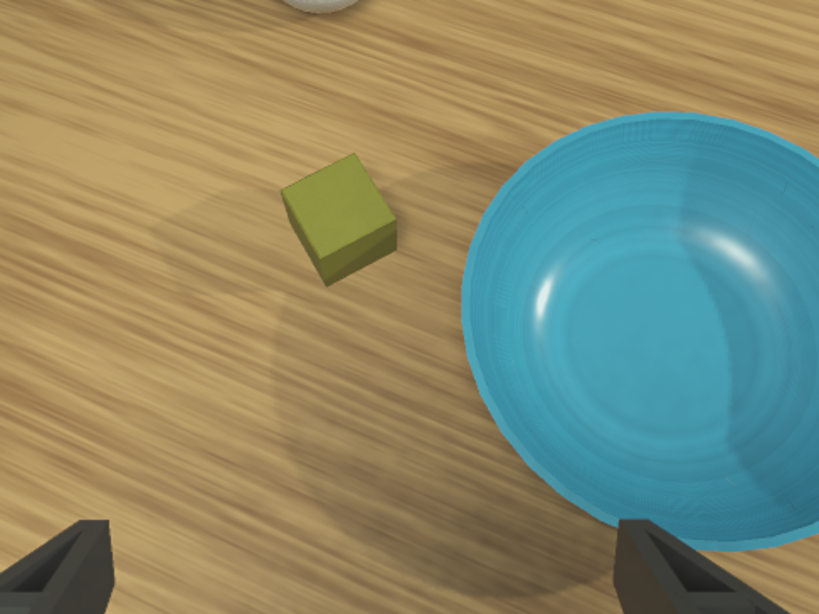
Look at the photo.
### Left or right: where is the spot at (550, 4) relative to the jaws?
right

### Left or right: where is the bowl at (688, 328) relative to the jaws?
right

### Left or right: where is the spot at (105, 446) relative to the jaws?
left

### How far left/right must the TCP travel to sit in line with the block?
left 0.8 cm

